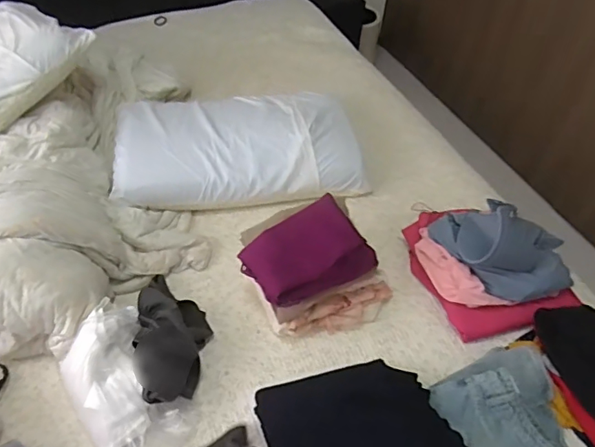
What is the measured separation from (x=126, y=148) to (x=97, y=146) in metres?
0.162

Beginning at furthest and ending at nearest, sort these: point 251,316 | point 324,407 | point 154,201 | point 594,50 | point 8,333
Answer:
point 594,50
point 154,201
point 251,316
point 8,333
point 324,407

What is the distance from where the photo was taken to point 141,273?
1125 millimetres

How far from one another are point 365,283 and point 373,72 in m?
0.993

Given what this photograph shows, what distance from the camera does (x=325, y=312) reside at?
41.17 inches

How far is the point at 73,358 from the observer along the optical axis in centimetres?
94.3

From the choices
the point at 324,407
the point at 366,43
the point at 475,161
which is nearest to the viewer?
the point at 324,407

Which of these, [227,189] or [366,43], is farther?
[366,43]

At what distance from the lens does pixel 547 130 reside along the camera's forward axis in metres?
2.027

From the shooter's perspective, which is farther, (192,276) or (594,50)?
(594,50)

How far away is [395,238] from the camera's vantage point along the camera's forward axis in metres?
1.268

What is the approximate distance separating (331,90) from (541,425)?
3.821 feet

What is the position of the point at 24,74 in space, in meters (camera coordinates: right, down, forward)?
(-0.651, -0.355, 1.169)

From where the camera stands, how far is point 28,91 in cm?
118.7

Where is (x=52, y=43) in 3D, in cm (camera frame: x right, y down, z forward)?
(-59.3, -43.3, 119.2)

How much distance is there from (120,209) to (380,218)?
0.657m

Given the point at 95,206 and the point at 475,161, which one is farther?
the point at 475,161

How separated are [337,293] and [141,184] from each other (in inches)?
22.30

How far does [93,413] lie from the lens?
2.911 feet

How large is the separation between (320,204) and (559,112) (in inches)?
53.36

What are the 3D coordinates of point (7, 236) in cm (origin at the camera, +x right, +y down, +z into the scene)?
(-54.8, 2.4, 91.4)

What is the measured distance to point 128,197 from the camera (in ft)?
4.038

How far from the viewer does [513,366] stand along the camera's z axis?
101.6cm
